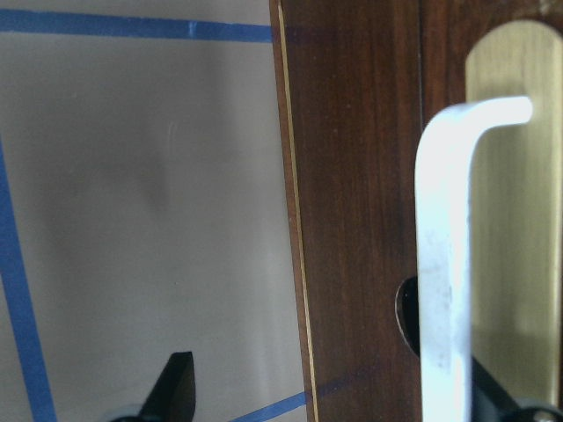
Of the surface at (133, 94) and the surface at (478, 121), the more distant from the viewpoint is the surface at (133, 94).
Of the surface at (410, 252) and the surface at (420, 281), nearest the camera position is the surface at (420, 281).
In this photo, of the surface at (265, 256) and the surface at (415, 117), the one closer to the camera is the surface at (415, 117).
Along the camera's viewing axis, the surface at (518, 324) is 12.6 cm out.
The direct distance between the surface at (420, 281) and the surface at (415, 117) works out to 6.9 cm.
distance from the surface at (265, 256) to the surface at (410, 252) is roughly 10.8 cm
